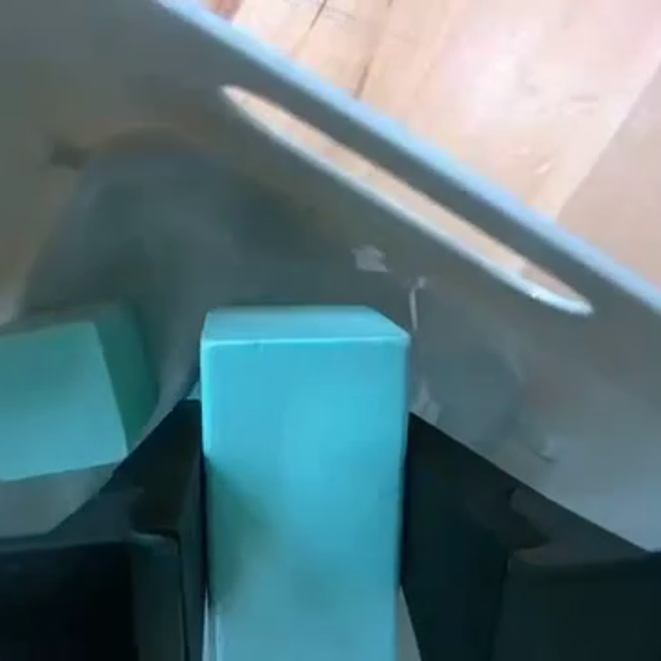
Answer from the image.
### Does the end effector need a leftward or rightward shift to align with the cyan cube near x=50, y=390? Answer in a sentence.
For alignment with the cyan cube near x=50, y=390, the direction of travel is left.

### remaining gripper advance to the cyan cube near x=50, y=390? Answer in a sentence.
Only counting the approach direction, the cyan cube near x=50, y=390 is forward of the fingertip plane by 1.0cm.

